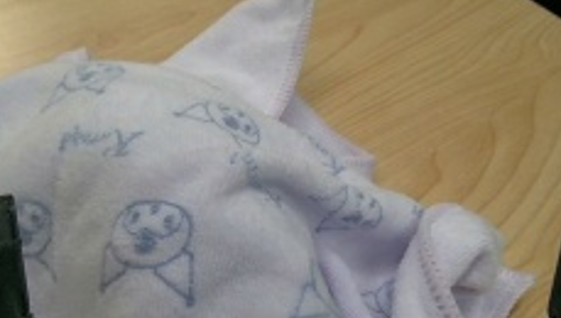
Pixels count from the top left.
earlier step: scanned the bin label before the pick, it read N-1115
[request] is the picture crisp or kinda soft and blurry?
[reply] kinda soft and blurry
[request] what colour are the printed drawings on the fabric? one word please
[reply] blue
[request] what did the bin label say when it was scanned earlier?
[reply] N-1115
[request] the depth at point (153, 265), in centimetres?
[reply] About 12.3 cm
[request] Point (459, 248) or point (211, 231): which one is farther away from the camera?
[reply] Point (459, 248)
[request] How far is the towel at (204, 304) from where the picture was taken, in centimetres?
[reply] About 12.1 cm
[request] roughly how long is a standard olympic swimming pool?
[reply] 50 metres
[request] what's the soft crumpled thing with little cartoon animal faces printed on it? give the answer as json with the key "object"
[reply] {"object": "cloth"}
